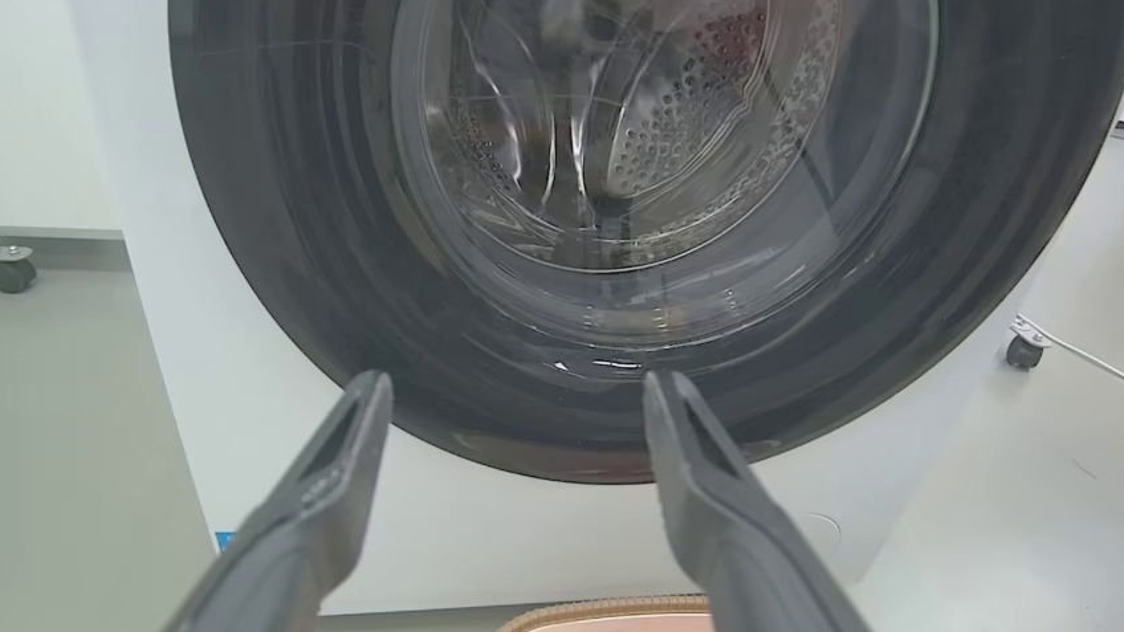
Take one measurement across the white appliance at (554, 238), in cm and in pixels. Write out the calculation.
True size ≈ 55.4 cm
Edges: (127, 238), (1047, 238)
Size in the image = 1047 − 127 = 920 px
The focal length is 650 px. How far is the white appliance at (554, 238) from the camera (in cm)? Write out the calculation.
Distance from the camera = focal length × true size / size in the image = 650 × 55.4 / 920 = 39.1 cm
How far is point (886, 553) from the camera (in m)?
0.750
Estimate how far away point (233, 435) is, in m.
0.471
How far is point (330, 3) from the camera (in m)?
0.298
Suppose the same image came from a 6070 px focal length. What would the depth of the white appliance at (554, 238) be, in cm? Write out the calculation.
Distance from the camera = focal length × true size / size in the image = 6070 × 55.4 / 920 = 365.5 cm
